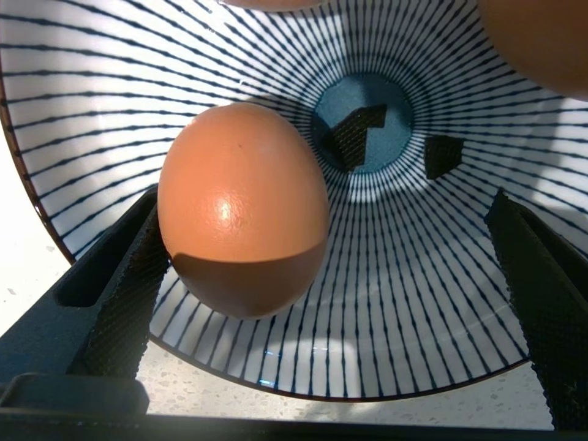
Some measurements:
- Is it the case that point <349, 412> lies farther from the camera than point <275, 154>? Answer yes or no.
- Yes
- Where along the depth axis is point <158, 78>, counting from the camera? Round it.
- Roughly 11 cm
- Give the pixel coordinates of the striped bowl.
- <89, 80>
